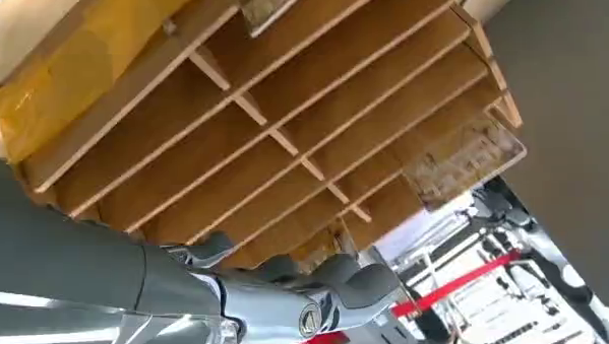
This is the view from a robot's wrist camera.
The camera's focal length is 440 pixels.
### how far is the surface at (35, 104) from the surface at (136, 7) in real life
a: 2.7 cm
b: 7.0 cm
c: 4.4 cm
b

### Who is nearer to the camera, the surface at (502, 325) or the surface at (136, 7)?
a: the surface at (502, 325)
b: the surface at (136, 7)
b

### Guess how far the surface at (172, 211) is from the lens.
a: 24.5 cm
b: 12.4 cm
a

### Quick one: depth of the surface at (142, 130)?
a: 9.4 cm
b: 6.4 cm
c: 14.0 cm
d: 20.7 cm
d

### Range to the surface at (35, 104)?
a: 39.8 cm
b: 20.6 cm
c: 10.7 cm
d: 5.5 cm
b

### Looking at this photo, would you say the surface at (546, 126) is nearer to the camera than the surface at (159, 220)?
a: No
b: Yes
a

